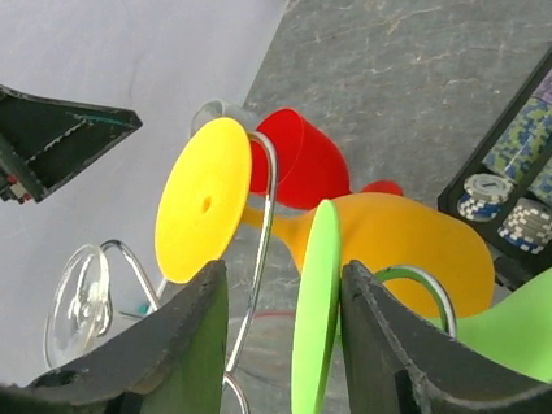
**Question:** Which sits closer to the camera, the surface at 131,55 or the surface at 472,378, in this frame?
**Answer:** the surface at 472,378

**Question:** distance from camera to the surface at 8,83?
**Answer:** roughly 0.747 m

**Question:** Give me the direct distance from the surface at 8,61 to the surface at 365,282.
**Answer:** roughly 0.750 m

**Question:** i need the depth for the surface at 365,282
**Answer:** roughly 0.123 m

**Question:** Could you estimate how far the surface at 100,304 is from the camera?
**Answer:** roughly 0.281 m

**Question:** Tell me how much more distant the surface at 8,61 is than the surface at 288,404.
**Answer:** roughly 0.131 m

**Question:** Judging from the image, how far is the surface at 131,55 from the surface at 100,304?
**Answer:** roughly 0.633 m

